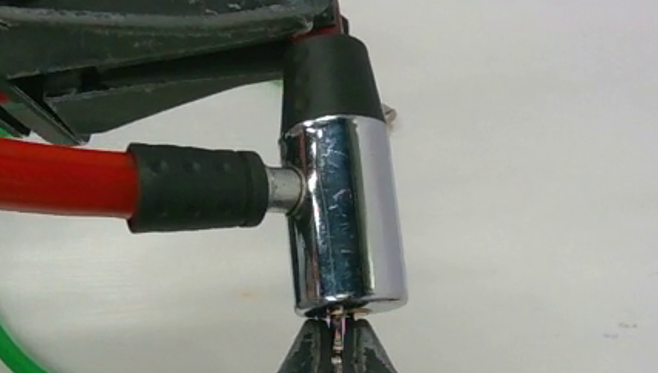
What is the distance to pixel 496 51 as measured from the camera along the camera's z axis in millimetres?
579

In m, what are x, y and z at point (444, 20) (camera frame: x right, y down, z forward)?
(0.101, -0.142, 0.594)

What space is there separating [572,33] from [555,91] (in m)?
0.076

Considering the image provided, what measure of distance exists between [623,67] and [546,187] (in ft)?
0.522

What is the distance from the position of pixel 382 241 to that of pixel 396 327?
307 millimetres

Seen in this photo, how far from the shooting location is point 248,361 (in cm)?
40.7

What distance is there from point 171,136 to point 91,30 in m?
0.355

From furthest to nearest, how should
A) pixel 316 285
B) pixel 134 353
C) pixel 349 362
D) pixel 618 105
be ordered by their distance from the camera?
1. pixel 618 105
2. pixel 134 353
3. pixel 316 285
4. pixel 349 362

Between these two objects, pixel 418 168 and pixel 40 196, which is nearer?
pixel 40 196

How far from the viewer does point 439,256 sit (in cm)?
46.2

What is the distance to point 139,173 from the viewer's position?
0.120 m

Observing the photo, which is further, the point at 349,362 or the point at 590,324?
the point at 590,324

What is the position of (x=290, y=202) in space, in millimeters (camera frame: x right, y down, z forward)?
(-8, 4, 137)

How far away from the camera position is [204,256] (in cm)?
44.6

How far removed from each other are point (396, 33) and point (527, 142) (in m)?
0.147

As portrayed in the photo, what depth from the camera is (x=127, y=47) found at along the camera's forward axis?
0.155 m

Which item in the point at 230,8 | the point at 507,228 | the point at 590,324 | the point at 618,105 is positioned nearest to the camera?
the point at 230,8

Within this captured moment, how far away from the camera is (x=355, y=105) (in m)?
0.144

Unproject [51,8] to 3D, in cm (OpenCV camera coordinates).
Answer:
(-6.3, -4.0, 15.8)

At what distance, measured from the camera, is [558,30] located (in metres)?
0.602

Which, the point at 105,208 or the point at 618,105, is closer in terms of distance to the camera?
the point at 105,208

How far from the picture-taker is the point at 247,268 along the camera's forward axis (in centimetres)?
44.3

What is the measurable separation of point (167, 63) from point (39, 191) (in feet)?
0.211
